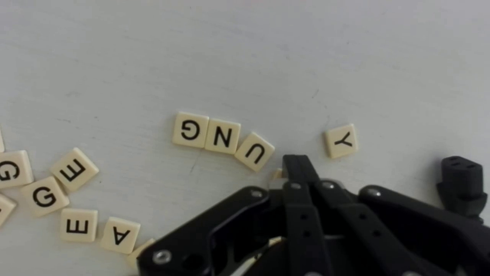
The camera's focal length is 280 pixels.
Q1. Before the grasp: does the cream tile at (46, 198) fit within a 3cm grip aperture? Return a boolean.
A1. true

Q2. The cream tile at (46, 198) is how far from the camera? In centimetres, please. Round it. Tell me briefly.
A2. In camera coordinates, the cream tile at (46, 198) has a depth of 16cm.

